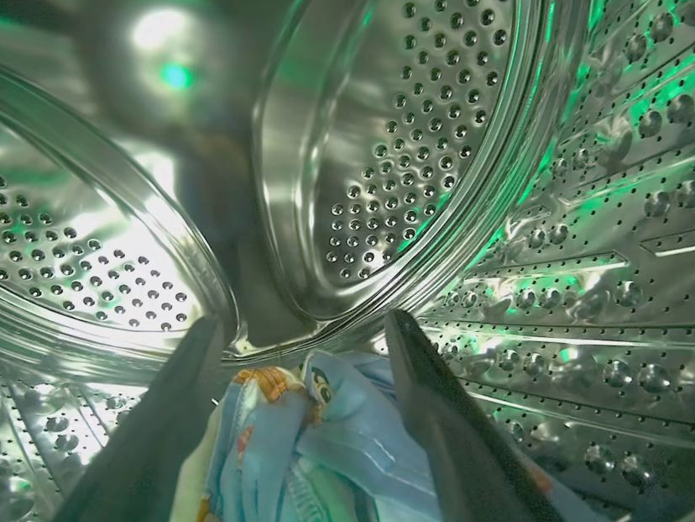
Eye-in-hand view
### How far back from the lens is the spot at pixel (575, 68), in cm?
27.7

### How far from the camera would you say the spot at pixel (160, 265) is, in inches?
13.1

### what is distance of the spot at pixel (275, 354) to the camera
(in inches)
15.2

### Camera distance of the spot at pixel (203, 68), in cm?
23.8

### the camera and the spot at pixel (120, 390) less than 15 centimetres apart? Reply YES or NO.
NO

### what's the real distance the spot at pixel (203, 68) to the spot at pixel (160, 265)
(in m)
0.168

